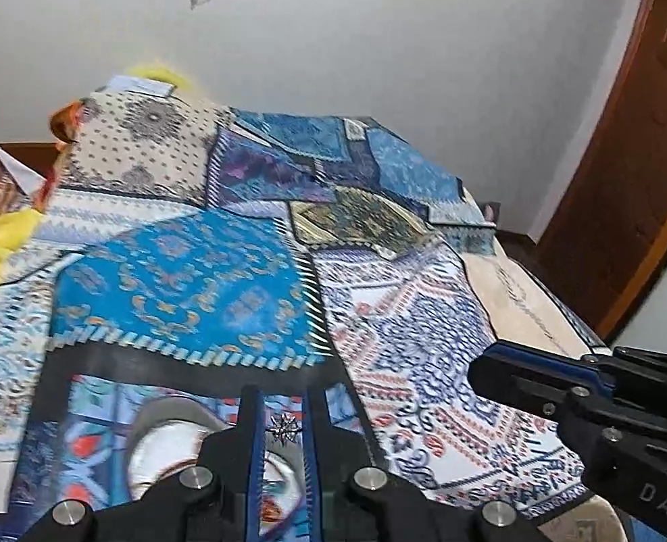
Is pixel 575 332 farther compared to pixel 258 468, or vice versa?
pixel 575 332

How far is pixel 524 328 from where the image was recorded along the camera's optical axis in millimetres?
416

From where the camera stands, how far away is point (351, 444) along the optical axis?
9.4 centimetres

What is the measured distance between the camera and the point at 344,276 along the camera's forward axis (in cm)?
40.7

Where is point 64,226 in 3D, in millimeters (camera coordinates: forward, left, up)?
(461, 350, 64)

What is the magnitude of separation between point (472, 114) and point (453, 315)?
1677mm

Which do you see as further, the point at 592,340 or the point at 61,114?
the point at 61,114

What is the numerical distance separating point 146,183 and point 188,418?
0.432m

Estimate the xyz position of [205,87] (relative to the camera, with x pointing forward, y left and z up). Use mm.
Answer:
(1357, 449, 676)

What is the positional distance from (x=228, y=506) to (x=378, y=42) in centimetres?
165.7

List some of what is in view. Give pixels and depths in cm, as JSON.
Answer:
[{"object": "small star-shaped silver earring", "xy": [286, 430], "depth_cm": 25.4}, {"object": "patterned blue patchwork bedspread", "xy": [216, 290], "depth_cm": 33.9}, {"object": "box", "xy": [167, 438], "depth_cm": 20.3}]

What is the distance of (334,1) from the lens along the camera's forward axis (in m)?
1.285

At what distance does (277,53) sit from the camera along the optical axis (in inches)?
53.44

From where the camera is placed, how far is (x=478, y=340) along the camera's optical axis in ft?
1.091

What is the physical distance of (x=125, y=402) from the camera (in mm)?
226

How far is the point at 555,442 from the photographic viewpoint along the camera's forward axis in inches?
10.45

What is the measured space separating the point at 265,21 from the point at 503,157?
1.315 metres

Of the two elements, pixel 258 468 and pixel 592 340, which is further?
pixel 592 340
